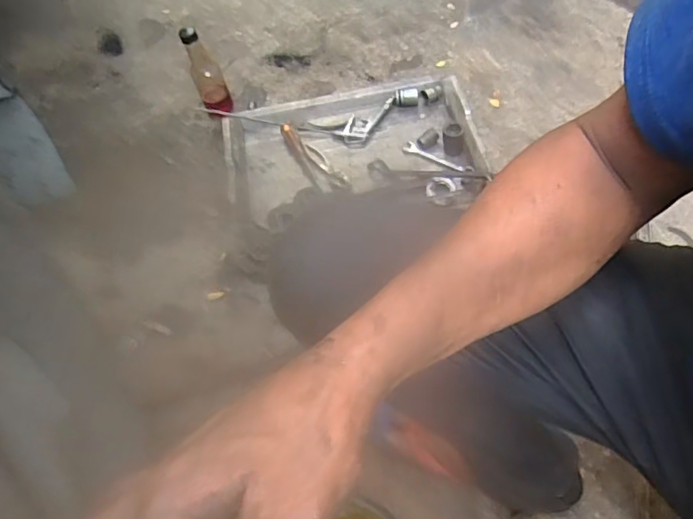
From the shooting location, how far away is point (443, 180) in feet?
3.08

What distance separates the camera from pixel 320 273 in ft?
1.33

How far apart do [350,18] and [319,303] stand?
101.9 centimetres

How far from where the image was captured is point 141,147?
3.596ft

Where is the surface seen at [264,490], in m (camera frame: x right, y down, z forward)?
(-0.030, 0.088, 0.230)

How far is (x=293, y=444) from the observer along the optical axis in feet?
0.78

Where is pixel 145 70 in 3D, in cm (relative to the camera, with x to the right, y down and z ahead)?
(-41.9, -40.3, 122.1)

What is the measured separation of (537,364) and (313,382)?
0.23 m

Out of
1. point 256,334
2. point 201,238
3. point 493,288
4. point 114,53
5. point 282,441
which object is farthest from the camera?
point 114,53

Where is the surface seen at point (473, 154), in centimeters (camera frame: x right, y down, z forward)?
(22.4, -18.5, 95.3)

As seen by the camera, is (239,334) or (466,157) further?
(466,157)

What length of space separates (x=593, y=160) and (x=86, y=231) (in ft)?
2.78

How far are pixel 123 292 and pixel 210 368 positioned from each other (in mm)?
199

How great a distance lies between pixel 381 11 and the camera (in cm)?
123.8

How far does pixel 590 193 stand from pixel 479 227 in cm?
7.5

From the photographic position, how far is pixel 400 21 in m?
1.22

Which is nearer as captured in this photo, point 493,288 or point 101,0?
point 493,288

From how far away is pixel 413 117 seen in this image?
1048 mm

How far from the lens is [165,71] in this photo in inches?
47.20

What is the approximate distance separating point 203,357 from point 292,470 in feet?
2.05

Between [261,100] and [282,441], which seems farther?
[261,100]

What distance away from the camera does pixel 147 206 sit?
0.99 m

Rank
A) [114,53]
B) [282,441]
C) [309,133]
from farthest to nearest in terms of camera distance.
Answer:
1. [114,53]
2. [309,133]
3. [282,441]
